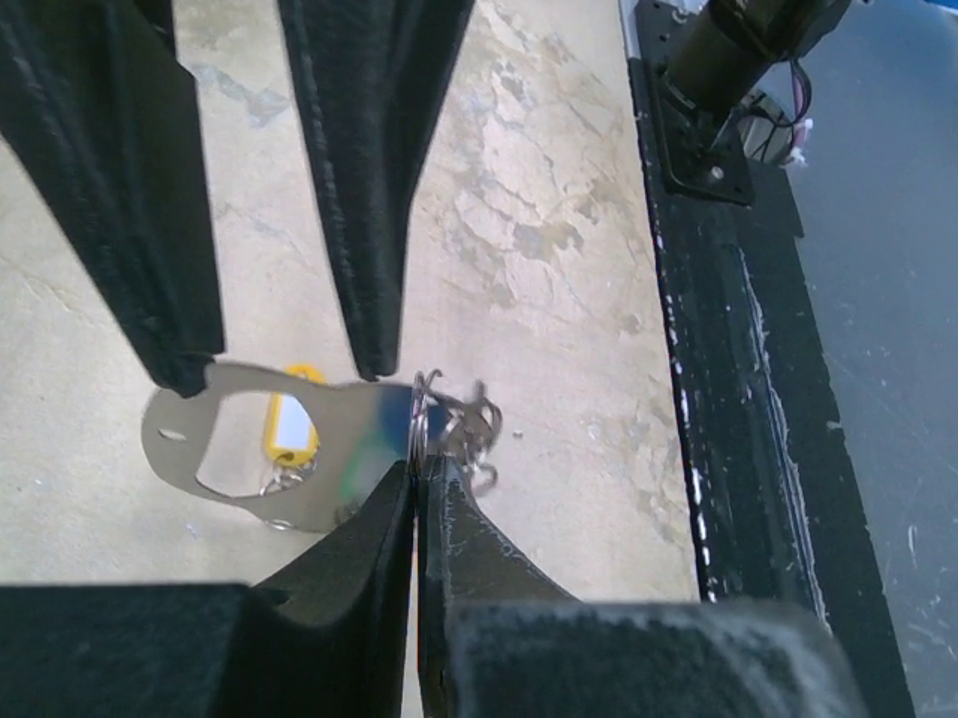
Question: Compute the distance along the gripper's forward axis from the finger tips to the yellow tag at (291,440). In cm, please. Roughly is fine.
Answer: Depth-wise, along the approach, the yellow tag at (291,440) lies in front of the fingers by 8 cm.

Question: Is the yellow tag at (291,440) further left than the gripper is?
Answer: yes

